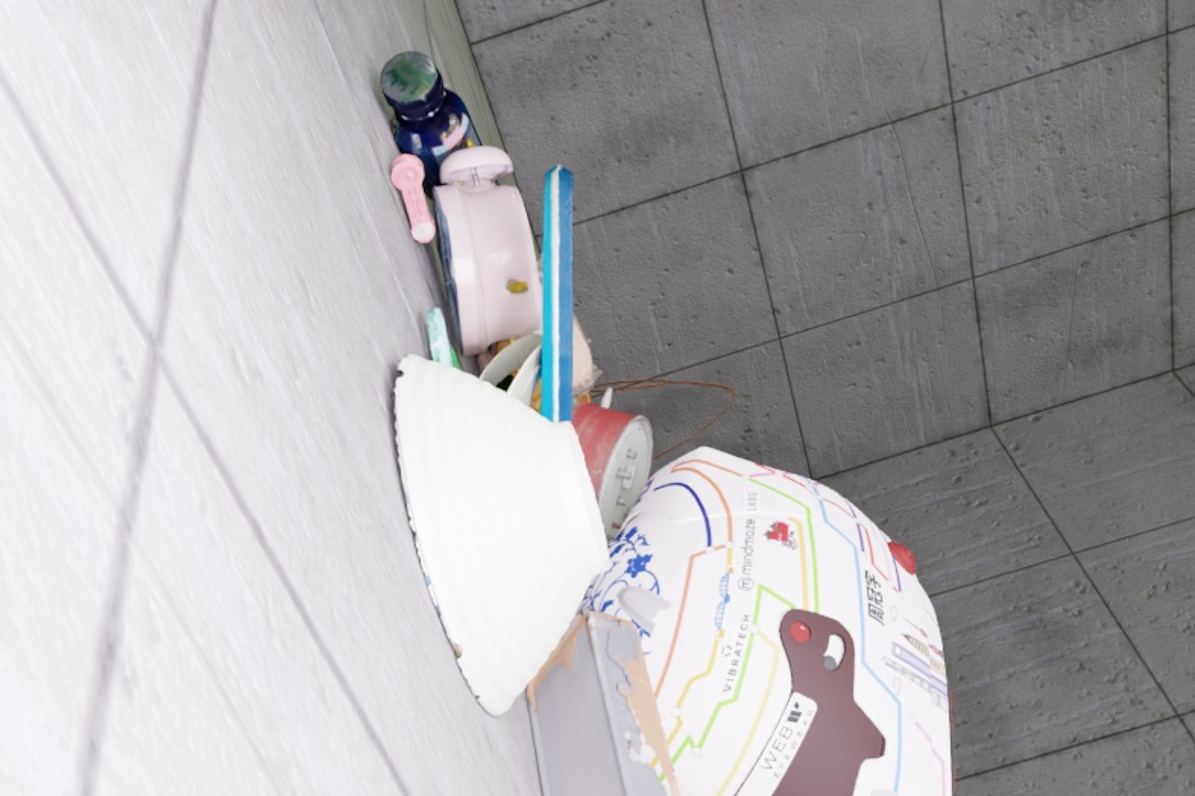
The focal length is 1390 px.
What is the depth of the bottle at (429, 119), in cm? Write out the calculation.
Edge pixels: (387, 60), (455, 152)
True size ≈ 8.2 cm
Size in the image = sqrt((455 - 387)^2 + (152 - 60)^2) = 114 px
Depth = focal length * true size / size in the image = 1390 * 8.2 / 114 = 100.0 cm
